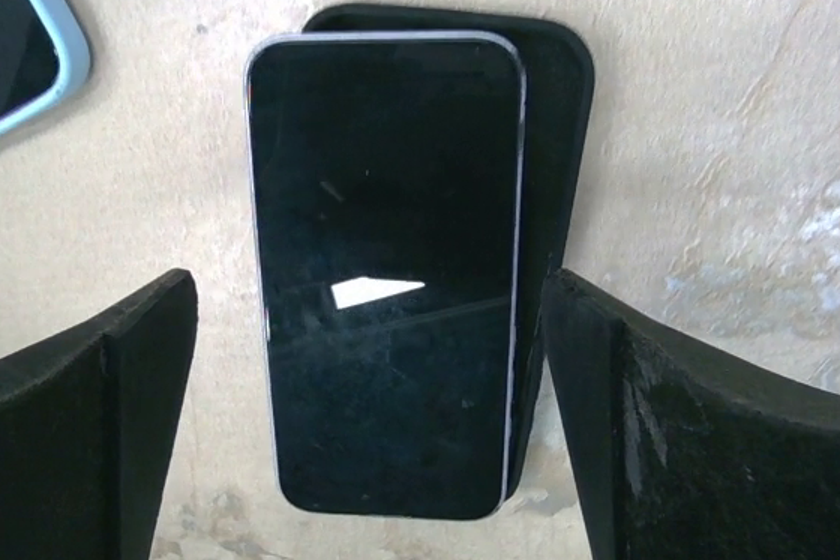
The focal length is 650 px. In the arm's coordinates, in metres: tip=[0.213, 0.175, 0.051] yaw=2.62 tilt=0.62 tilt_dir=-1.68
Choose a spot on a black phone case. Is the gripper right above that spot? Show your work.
Black phone case: pixel (552, 48)
Going straight down, the gripper lands at: (396, 242)
Gap right in the image ≈ 0.035 m
Gap up in the image ≈ 0.049 m
Image right, in the arm's axes = (cos(yaw), sin(yaw)) = (cos(2.62), sin(2.62)) = (-0.867, 0.498)
Image up, in the arm's axes = (-sin(yaw), cos(yaw)) = (-0.498, -0.867)
Move = gap right × image right + gap up × image up = 0.035 × (-0.867, 0.498) + 0.049 × (-0.498, -0.867) = (-0.055, -0.025) m
Goal = tip + move = (0.213, 0.175) + (-0.055, -0.025) = (0.158, 0.150) m
Length of the move = √((-0.055)² + (-0.025)²) = 0.060 m
Lined up (within 0.02 m)? 0.060 ≥ 0.02, so no
